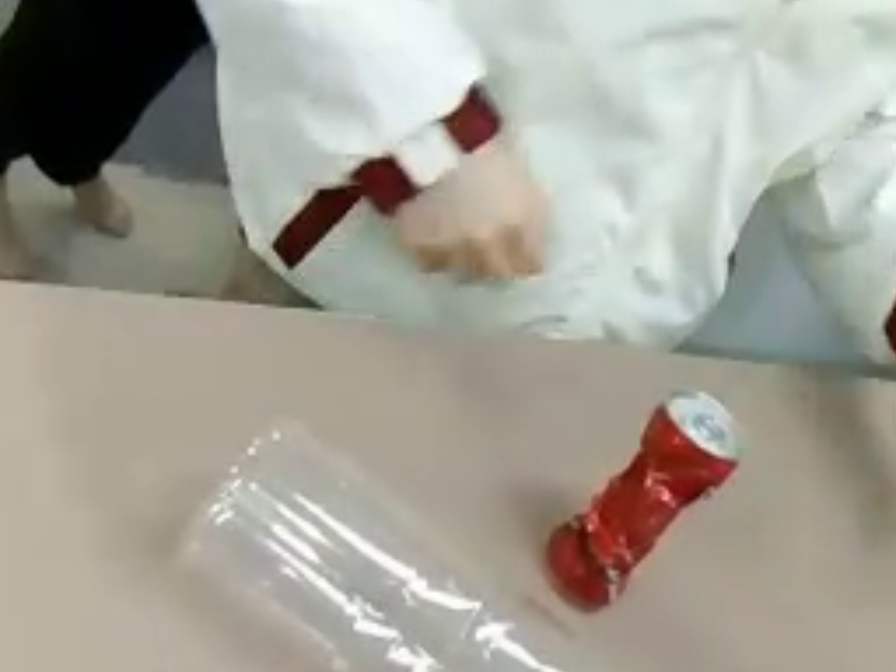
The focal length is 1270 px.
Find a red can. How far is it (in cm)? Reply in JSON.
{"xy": [642, 505], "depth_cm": 65.5}
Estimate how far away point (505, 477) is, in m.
0.722
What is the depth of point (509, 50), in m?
0.712
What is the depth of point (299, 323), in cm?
69.1
